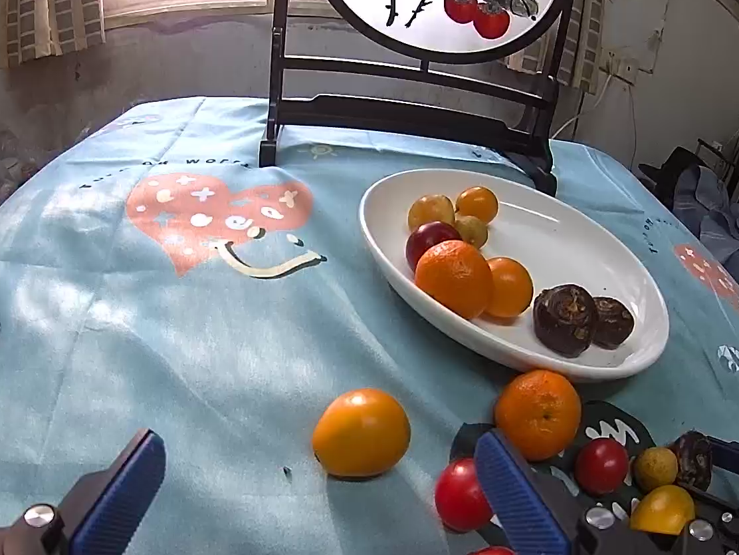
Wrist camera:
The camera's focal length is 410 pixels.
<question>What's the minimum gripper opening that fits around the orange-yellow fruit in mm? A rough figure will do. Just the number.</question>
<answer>42</answer>
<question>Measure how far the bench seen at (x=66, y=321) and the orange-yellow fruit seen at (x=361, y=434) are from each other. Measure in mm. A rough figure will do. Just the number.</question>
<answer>187</answer>
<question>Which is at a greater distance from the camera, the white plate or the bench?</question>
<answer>white plate</answer>
